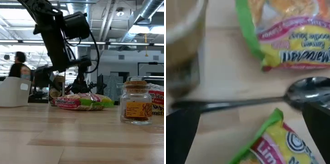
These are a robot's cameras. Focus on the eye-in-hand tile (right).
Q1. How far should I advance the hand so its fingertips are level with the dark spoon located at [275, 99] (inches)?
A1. 3 inches

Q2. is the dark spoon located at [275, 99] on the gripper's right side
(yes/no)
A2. yes

